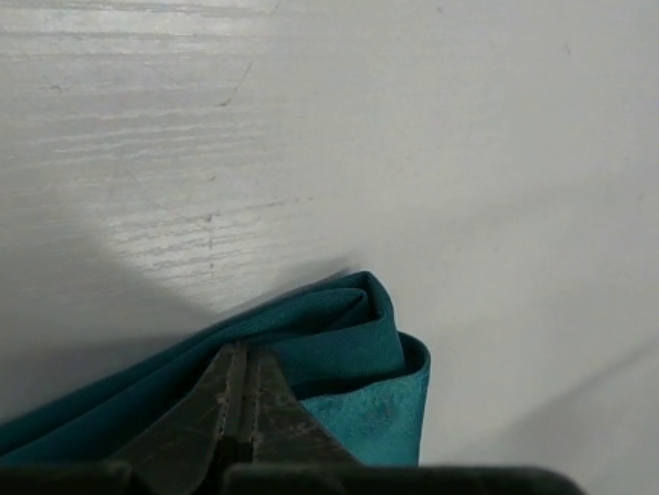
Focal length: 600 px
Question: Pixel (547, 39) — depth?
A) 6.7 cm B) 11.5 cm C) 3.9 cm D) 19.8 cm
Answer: D)

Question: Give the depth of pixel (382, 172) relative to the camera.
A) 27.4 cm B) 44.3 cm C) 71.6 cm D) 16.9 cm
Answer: D)

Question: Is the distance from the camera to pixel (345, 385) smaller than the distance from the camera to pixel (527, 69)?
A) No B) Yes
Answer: B)

